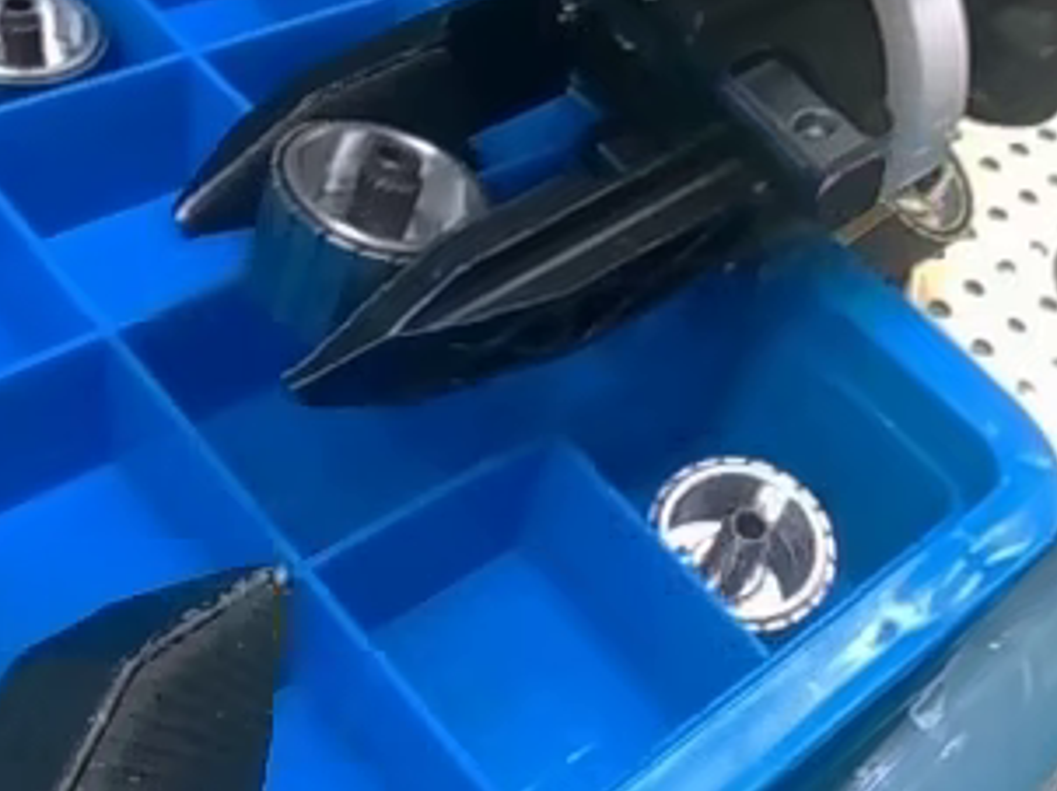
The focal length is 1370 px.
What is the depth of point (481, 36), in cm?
23.4
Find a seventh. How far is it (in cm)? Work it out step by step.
Pixel: (337, 190)
Edge pixels: (253, 280), (425, 142)
Size in pixels = √((425 − 253)² + (280 − 142)²) = 221 px
Real size ≈ 3.5 cm
Distance from the camera = focal length × real size / size in pixels = 1370 × 3.5 / 221 = 21.7 cm
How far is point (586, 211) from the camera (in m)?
0.204
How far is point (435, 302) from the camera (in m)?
0.197
